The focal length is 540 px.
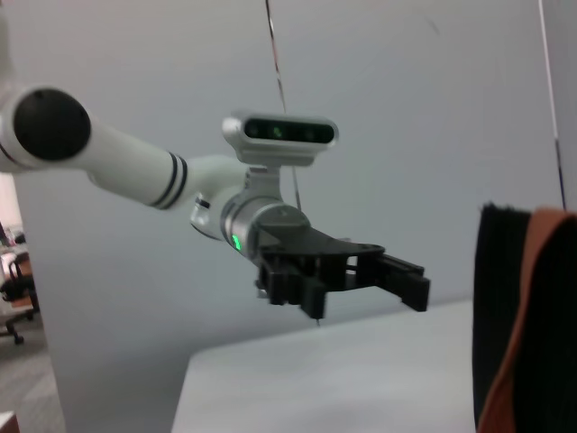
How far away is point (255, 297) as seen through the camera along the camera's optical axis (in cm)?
83.7

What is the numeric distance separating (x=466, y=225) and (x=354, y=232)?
17.6cm

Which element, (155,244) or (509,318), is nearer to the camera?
(509,318)

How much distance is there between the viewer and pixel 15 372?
2.56 metres

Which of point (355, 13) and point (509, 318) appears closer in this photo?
point (509, 318)

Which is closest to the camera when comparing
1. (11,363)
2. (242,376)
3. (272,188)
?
(272,188)

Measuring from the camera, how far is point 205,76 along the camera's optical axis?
0.79m

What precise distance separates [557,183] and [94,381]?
772 mm

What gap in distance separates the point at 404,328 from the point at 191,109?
0.43 meters

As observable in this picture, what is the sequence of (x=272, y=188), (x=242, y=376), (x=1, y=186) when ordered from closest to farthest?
(x=272, y=188), (x=242, y=376), (x=1, y=186)

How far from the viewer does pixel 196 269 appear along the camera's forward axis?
82.2 centimetres

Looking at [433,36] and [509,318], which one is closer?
[509,318]

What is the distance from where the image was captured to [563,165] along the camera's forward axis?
2.810ft

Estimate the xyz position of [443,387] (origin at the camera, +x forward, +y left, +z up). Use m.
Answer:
(0.562, -0.152, -0.173)

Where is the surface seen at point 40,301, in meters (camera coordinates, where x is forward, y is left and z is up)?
(0.803, 0.371, -0.122)

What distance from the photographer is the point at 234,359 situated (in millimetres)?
751

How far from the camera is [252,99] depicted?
79.9cm

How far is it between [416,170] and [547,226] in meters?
0.55

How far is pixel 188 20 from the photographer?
0.78 metres

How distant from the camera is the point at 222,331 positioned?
0.83m

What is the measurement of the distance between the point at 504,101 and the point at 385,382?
48.6cm

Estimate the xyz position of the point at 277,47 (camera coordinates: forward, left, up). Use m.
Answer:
(0.796, 0.025, 0.248)

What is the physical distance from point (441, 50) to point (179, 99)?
0.39 m
